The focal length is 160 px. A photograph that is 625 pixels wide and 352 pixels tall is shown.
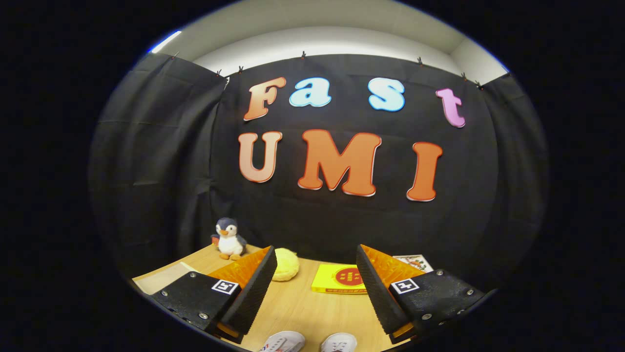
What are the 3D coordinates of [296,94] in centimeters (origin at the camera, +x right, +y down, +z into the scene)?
(-11.0, -51.7, 70.5)

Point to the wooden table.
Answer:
[298, 305]

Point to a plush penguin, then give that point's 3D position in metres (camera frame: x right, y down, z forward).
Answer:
(229,238), at (-0.374, 0.274, 0.566)

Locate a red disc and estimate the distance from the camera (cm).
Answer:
(342, 279), 45.2 cm

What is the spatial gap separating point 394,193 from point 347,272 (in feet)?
1.34

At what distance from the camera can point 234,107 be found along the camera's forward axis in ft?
2.72

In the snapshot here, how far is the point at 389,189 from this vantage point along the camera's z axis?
0.63 meters

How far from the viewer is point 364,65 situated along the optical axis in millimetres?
595

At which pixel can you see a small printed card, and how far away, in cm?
[414, 262], 47.3 cm

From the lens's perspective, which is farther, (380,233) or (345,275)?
(380,233)

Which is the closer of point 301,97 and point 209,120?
point 301,97

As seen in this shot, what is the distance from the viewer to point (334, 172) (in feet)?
2.25

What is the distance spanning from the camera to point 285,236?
77.9 centimetres

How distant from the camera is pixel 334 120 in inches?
26.27

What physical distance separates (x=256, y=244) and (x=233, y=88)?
3.952 ft

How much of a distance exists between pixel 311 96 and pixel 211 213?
102.3 centimetres

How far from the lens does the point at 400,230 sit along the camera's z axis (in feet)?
2.03

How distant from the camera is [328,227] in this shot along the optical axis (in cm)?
71.0

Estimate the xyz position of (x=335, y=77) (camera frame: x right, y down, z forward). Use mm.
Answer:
(89, -608, 643)

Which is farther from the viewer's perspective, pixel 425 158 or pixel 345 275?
pixel 425 158

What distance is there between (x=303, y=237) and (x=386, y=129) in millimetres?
690

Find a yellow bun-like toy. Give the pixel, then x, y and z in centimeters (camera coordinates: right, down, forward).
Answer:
[284,264], at (-11.3, 32.0, 47.0)
